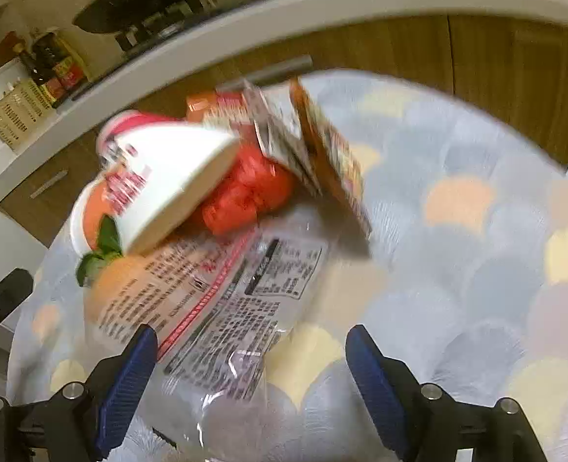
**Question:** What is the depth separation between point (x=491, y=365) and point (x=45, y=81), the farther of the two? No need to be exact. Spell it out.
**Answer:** four hundred seventy-four millimetres

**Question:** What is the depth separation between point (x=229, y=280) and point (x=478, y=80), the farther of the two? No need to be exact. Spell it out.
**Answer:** two hundred thirty millimetres

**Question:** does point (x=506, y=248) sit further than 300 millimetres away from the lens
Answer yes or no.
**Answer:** no

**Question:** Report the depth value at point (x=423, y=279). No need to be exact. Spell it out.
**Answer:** one hundred fifty-nine millimetres

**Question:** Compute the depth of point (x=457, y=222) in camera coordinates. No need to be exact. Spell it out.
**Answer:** one hundred seventy-two millimetres

